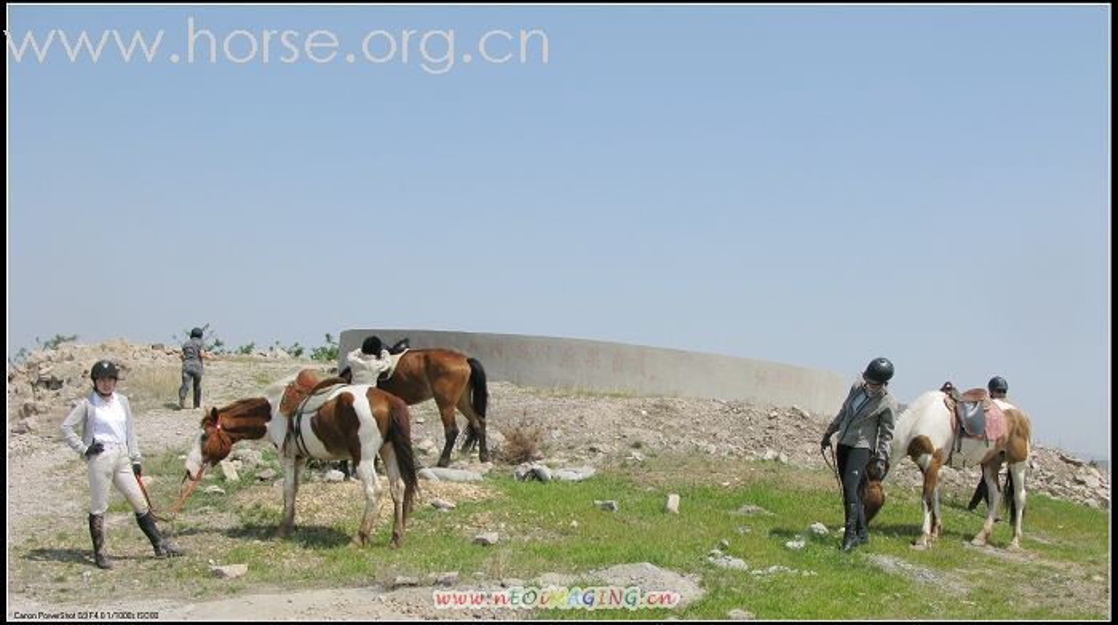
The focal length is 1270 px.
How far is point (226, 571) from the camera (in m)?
9.961
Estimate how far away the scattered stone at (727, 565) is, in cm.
1033.6
